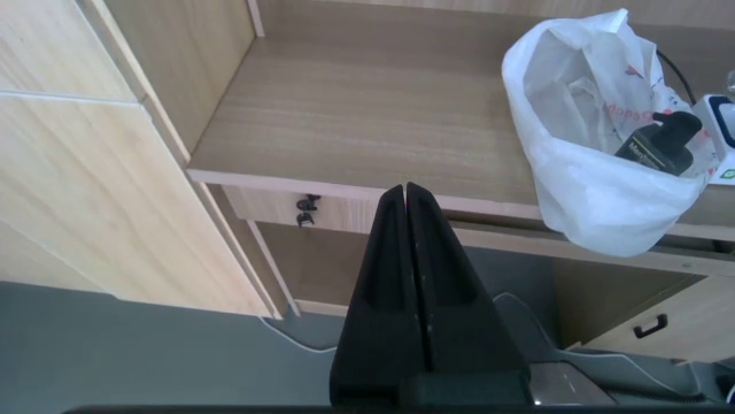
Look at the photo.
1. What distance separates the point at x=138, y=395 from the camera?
1011 mm.
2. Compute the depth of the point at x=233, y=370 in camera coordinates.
1044 mm.
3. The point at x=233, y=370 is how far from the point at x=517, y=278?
886 mm.
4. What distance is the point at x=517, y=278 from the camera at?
1186 mm.
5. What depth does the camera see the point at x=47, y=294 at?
1169 mm.
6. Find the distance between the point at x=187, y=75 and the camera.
501 mm.
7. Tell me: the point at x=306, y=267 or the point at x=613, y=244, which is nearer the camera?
The point at x=613, y=244.
